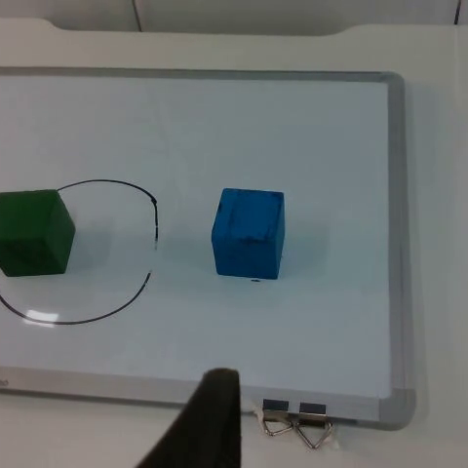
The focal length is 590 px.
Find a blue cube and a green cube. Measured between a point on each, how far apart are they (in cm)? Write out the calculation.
Blue cube: at (248, 234), depth ≈ 42.8 cm
Green cube: at (28, 231), depth ≈ 44.5 cm
Offset in the image plane ≈ 16.4 cm
Depth offset = 44.5 − 42.8 = 1.7 cm
Total distance = √(offset in the image plane² + depth offset²) = √(16.4² + 1.7²) = 16.5 cm
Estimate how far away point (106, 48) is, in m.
0.705
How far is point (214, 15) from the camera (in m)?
0.746
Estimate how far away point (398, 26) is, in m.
0.690
